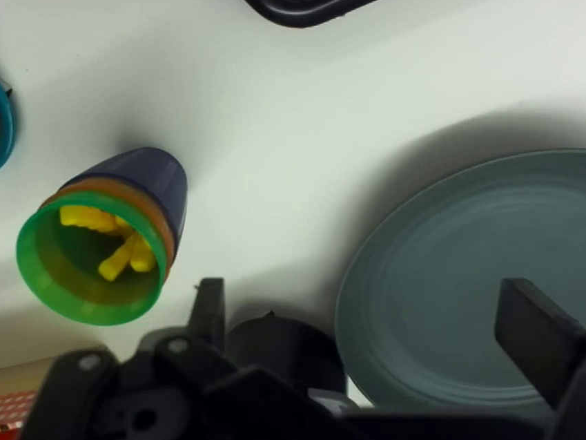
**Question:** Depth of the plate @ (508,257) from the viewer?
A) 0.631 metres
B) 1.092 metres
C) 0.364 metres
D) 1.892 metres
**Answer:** C) 0.364 metres

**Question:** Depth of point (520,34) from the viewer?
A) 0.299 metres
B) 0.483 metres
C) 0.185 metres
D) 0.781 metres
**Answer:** A) 0.299 metres

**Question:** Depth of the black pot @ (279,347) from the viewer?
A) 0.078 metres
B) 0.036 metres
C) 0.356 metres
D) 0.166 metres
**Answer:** C) 0.356 metres

